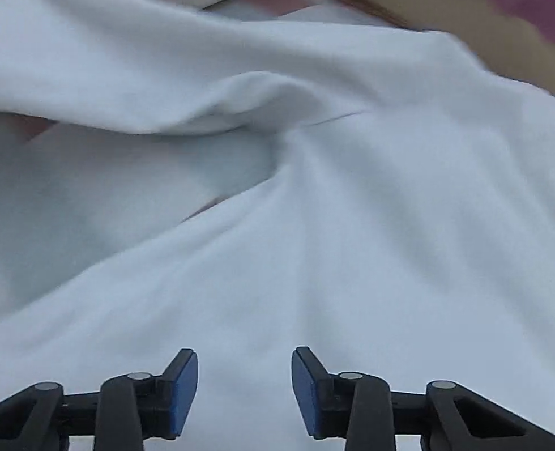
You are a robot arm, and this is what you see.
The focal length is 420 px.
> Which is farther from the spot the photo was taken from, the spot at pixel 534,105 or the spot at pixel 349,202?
The spot at pixel 534,105
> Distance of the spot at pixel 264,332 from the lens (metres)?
0.187 metres
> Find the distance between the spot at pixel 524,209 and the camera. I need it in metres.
0.264 metres
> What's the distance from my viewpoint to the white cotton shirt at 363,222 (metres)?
0.234 metres
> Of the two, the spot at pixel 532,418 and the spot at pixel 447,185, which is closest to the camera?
The spot at pixel 532,418
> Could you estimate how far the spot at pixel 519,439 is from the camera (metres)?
0.061 metres
